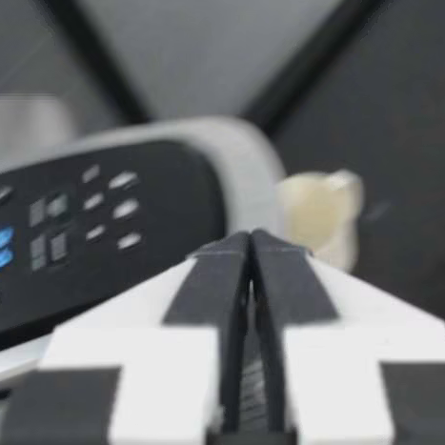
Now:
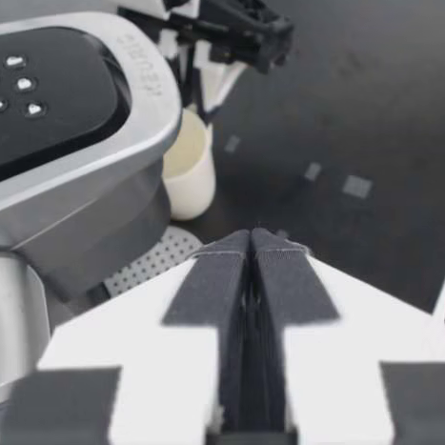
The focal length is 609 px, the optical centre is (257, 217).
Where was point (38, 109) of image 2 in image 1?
[132, 241]
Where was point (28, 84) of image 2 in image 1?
[127, 210]
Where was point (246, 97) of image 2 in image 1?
[397, 160]
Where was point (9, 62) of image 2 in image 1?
[113, 183]
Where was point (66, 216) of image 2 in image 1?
hidden
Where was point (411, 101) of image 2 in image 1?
out of view
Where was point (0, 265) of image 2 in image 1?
hidden
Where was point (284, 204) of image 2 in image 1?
[426, 288]
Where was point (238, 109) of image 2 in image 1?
[387, 172]
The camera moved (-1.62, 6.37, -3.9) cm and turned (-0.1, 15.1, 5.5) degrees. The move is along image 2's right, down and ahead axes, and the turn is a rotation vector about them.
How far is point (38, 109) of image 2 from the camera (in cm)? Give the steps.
In image 1: (132, 241)
Lens distortion: small
Without the rotation = (132, 241) rotated by (0.1, -15.1, -5.5) degrees = (-46, 263)
Parallax in y = 263 - 109 = 154 px
Pixels from centre = 263 - 217 = 46 px
Depth = (focal length · move down - pixels from centre · move ahead) / parallax = (609 · 6.37 - 46 · (-3.9)) / 154 = (3879.33 - (-179.4)) / 154 = 4058.73 / 154 = 26.4 cm
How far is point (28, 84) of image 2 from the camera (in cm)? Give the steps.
In image 1: (127, 210)
Lens distortion: small
Without the rotation = (127, 210) rotated by (0.1, -15.1, -5.5) degrees = (-55, 230)
Parallax in y = 230 - 84 = 146 px
Pixels from centre = 230 - 217 = 13 px
Depth = (focal length · move down - pixels from centre · move ahead) / parallax = (609 · 6.37 - 13 · (-3.9)) / 146 = (3879.33 - (-50.7)) / 146 = 3930.03 / 146 = 26.9 cm
